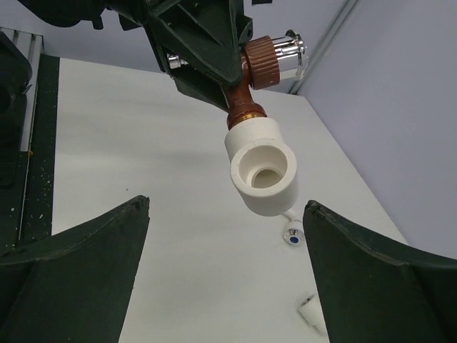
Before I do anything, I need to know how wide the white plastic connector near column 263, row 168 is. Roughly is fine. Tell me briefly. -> roughly 3 centimetres
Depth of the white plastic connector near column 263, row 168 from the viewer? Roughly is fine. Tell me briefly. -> The white plastic connector near column 263, row 168 sits about 15 centimetres away.
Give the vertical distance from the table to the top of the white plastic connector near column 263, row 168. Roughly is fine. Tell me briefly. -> It reaches 31 centimetres.
